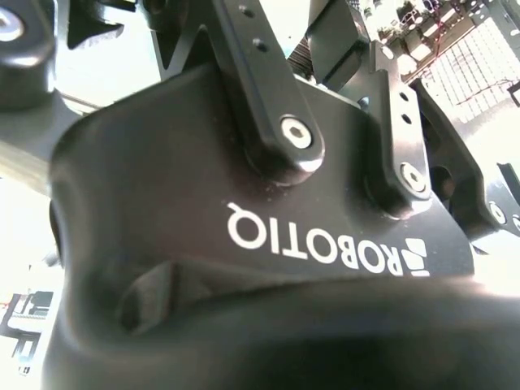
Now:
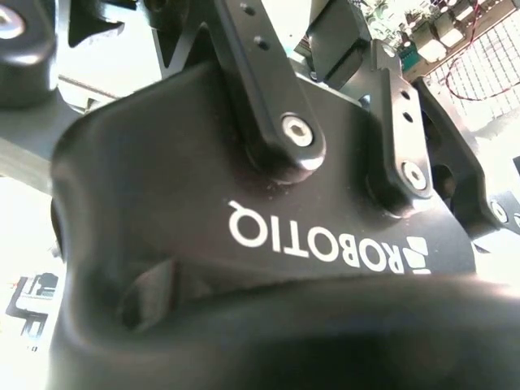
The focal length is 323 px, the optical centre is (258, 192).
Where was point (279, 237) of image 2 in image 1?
moved
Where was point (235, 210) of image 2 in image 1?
moved
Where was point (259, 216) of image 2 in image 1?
moved
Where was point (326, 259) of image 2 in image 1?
moved
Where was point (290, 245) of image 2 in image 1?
moved
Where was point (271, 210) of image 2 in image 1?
moved
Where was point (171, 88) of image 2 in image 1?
on the gripper
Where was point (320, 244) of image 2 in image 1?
moved
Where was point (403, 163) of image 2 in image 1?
moved
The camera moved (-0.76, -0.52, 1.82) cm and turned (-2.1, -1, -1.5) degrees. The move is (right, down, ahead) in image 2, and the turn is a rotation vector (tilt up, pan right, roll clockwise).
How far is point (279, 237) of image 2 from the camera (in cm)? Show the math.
Match in image 1: it moved, so can't triangulate
Depth by eye ≈ 7.8 cm
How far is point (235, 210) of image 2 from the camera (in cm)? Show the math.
Match in image 1: it moved, so can't triangulate
Depth by eye ≈ 7.6 cm
